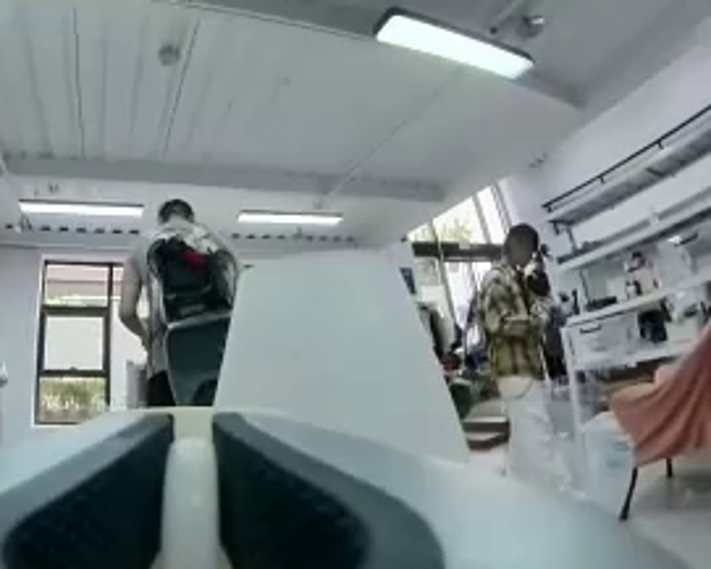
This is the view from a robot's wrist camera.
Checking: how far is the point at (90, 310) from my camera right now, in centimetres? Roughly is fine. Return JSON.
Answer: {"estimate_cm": 438}
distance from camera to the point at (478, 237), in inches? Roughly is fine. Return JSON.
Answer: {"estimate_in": 316}
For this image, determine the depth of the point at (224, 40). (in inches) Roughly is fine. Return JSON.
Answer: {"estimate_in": 82}
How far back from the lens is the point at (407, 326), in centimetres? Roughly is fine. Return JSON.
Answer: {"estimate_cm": 31}
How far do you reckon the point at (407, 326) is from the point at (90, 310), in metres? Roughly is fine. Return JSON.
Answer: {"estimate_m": 5.31}
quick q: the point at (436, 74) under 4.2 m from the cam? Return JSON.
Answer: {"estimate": true}
